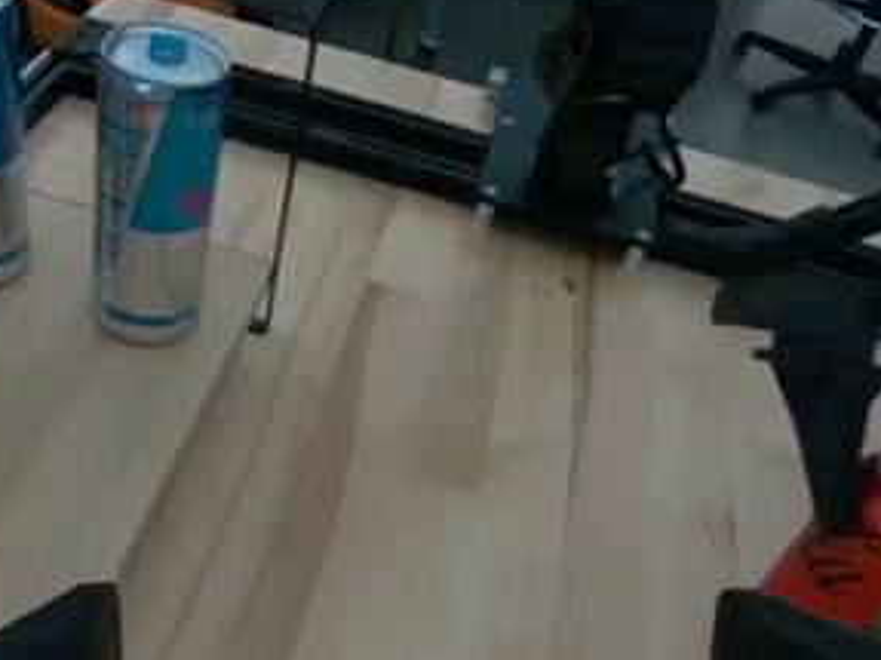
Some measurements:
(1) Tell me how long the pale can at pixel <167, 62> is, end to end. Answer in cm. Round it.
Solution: Roughly 14 centimetres.
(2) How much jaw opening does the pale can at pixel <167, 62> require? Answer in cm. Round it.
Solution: It's about 5 centimetres across.
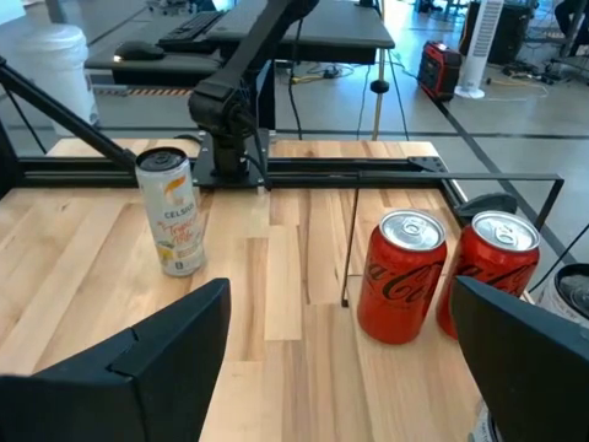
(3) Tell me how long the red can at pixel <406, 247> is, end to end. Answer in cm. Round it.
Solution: Roughly 13 centimetres.
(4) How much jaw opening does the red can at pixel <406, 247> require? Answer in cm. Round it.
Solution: It's about 6 centimetres across.
